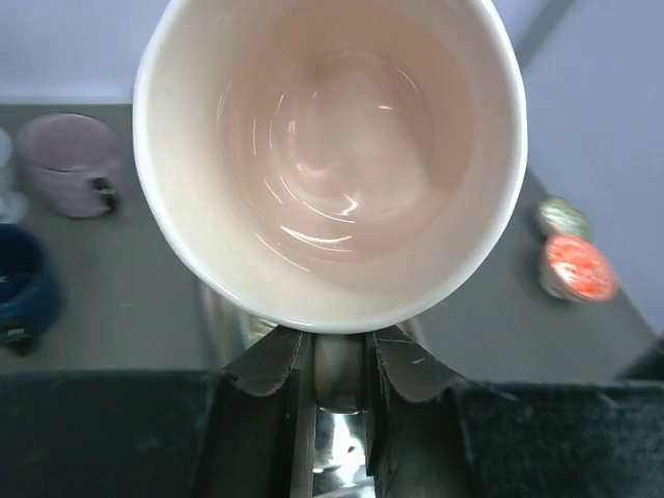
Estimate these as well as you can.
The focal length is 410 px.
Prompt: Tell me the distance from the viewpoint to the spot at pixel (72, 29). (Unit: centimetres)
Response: Maybe 52.2 centimetres.

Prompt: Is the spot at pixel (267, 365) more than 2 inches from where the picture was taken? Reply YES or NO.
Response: YES

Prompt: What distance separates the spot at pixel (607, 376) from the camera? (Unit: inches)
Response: I'd estimate 22.9 inches.

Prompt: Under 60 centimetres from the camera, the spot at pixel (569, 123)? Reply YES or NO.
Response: NO

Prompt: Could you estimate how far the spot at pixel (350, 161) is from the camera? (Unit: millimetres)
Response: Estimated at 138 millimetres.

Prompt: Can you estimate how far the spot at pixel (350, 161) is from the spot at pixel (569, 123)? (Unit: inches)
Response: The distance is about 32.2 inches.

